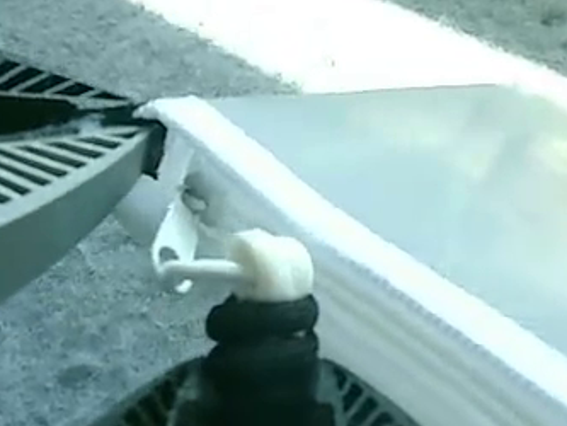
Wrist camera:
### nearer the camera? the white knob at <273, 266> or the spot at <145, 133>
white knob at <273, 266>

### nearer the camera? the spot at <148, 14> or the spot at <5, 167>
spot at <5, 167>

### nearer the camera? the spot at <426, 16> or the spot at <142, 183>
spot at <142, 183>

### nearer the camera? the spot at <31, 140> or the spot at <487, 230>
spot at <31, 140>

